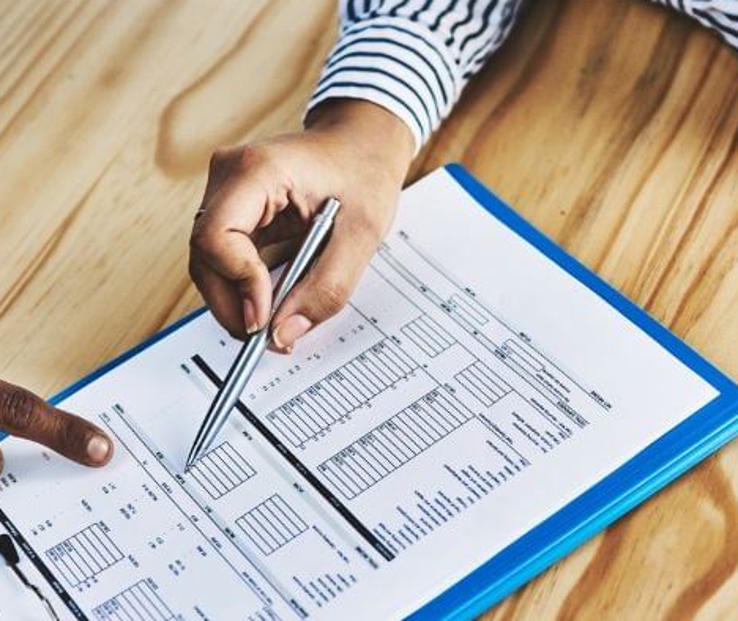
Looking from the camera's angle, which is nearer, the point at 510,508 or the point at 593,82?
the point at 510,508

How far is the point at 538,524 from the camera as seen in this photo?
0.63 metres

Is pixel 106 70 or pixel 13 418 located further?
pixel 106 70

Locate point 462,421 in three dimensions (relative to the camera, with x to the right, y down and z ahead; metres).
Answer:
(0.05, 0.06, 0.68)

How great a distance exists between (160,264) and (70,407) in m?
0.13

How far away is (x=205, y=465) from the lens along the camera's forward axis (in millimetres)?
679

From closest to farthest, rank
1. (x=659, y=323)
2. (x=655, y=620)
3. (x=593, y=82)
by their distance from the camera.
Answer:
(x=655, y=620) → (x=659, y=323) → (x=593, y=82)

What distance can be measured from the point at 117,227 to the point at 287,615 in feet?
1.07

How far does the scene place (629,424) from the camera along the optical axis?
2.17 ft

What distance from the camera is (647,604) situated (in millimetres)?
605

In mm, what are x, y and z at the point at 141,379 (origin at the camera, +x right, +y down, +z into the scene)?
(-132, 40, 733)

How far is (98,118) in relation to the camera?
2.97ft

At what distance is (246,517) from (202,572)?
0.12 feet

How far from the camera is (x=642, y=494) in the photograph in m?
0.64

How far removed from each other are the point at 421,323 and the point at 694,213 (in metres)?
0.19

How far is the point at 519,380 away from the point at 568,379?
0.03 meters

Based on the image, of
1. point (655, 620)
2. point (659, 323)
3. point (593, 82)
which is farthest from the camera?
point (593, 82)

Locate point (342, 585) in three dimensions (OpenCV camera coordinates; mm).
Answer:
(-13, 135, 616)

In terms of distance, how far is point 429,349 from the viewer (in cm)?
72

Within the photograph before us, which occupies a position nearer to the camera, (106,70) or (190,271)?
(190,271)

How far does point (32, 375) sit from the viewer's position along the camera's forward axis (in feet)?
2.47

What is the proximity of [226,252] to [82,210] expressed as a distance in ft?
0.54

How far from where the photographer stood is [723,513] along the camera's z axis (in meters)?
0.63
